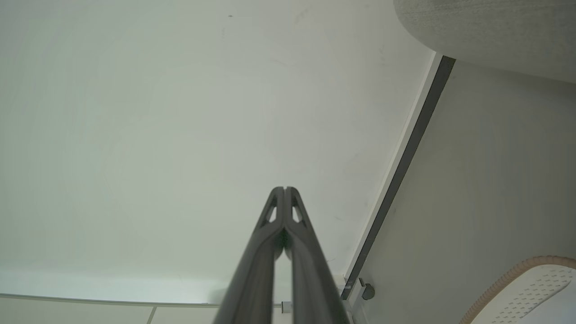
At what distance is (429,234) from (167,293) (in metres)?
1.148

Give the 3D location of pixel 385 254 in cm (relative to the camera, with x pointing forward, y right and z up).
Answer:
(85.5, 38.4, -29.2)

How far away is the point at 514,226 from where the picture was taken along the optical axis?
1.373 feet

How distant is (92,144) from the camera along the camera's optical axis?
2.043 feet

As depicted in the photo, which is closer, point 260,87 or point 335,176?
point 260,87

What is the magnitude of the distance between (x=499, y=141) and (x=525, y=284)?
0.307 m

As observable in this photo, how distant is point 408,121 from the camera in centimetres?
65.7

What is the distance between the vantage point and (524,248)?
39.6 cm

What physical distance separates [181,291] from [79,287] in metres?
0.455

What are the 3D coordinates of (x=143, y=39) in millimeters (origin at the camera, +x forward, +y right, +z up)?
(498, -335, 325)

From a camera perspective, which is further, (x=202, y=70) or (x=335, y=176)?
(x=335, y=176)

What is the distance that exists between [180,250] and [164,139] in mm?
490

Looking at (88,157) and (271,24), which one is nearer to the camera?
(271,24)

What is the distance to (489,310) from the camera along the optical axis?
33.9 centimetres

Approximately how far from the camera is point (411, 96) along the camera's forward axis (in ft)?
2.033

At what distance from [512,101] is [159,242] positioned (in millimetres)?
1135

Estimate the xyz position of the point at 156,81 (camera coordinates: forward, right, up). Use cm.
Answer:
(55.1, -33.2, 24.7)

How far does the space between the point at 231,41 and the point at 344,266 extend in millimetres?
988

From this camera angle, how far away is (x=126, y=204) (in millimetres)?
748

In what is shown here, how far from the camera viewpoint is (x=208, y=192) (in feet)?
2.462

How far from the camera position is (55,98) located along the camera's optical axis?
0.545 metres
